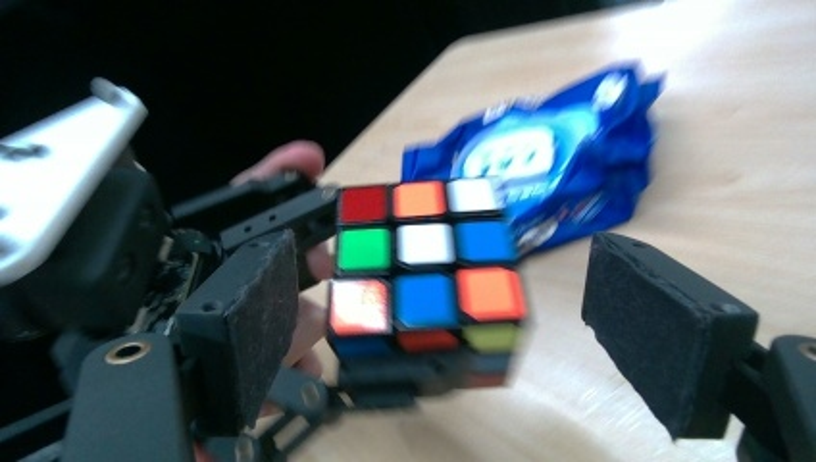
Quick one: is the colour puzzle cube under 3.5 centimetres wide?
no
Which one is more distant from the lens: the colour puzzle cube or the blue wet-wipe pack?
The blue wet-wipe pack.
